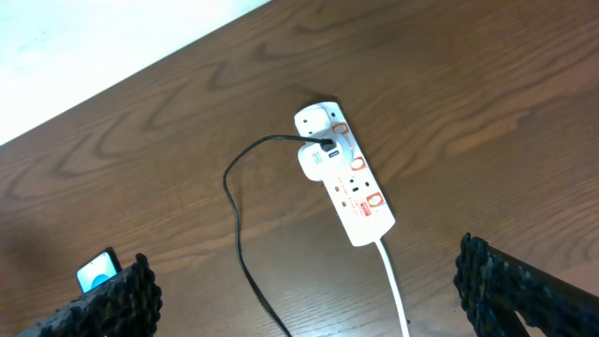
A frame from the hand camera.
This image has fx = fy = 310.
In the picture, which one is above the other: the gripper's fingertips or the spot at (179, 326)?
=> the gripper's fingertips
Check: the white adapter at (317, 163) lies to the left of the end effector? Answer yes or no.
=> no
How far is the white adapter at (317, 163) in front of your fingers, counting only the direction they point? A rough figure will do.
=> 29 cm
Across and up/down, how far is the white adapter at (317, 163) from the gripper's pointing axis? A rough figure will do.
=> 3 cm right and 9 cm down
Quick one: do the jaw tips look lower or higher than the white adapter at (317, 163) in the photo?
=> lower
